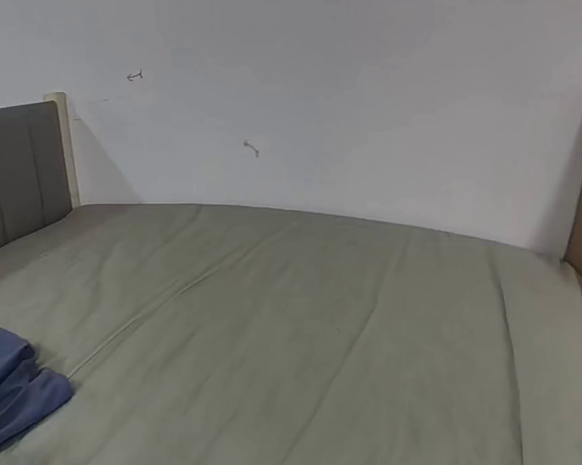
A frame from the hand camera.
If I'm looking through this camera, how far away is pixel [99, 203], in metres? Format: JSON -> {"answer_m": 1.164}
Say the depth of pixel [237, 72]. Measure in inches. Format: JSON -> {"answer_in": 39.2}
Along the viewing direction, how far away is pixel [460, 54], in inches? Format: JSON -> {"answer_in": 35.3}
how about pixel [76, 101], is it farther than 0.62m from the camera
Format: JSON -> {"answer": true}
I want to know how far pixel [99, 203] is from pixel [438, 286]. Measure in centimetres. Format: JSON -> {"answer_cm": 101.9}
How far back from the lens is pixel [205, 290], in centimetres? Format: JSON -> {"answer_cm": 58.3}
